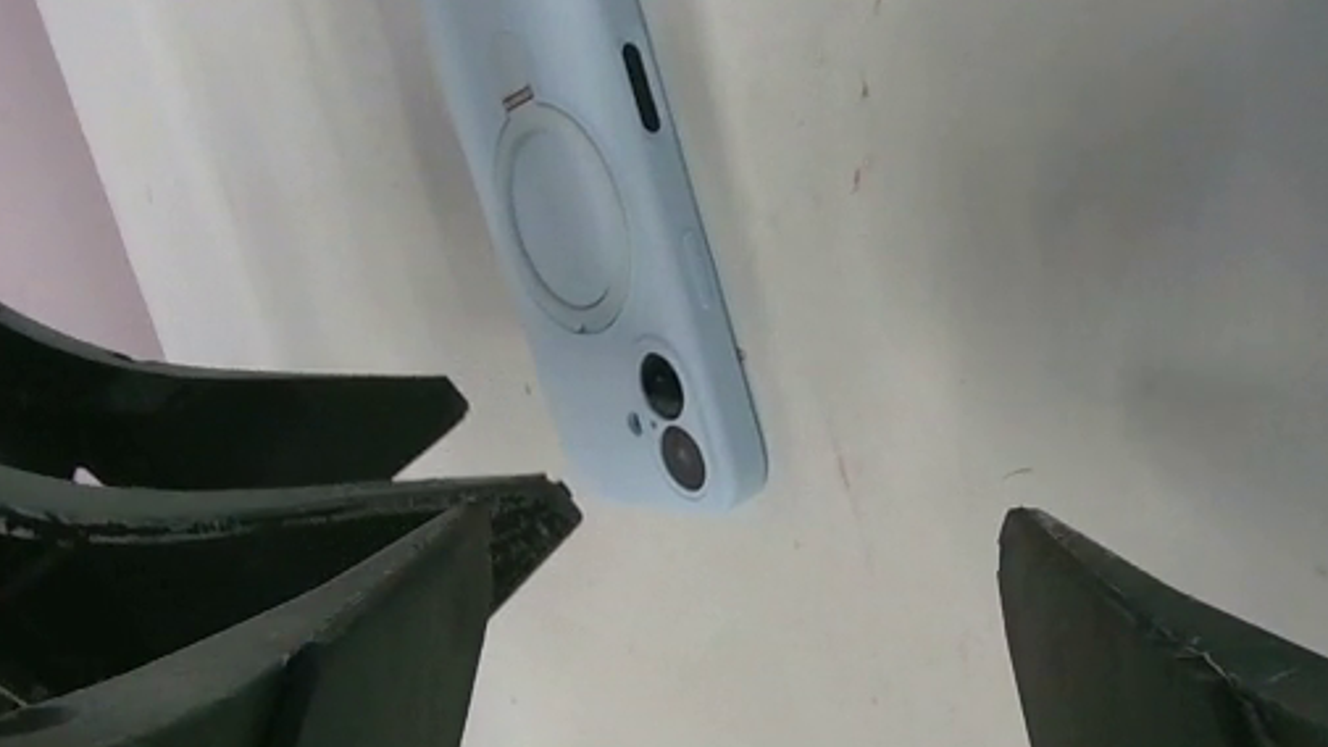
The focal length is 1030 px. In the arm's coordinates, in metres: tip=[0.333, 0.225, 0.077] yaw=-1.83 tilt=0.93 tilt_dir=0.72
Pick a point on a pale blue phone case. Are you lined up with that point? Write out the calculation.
Pale blue phone case: at (535, 14)
Spot straight below the gripper: (998, 406)
Error right in the picture ≈ -0.124 m
Error up in the picture ≈ 0.063 m
Picture right, in the arm's axes = (cos(yaw), sin(yaw)) = (cos(-1.83), sin(-1.83)) = (-0.256, -0.967)
Picture up, in the arm's axes = (-sin(yaw), cos(yaw)) = (0.967, -0.256)
Move = error right × picture right + error up × picture up = -0.124 × (-0.256, -0.967) + 0.063 × (0.967, -0.256) = (0.093, 0.104) m
Target = tip + move = (0.333, 0.225) + (0.093, 0.104) = (0.426, 0.329) m
Length of the move = √(0.093² + 0.104²) = 0.140 m
Lined up (within 0.02 m)? 0.140 ≥ 0.02, so no
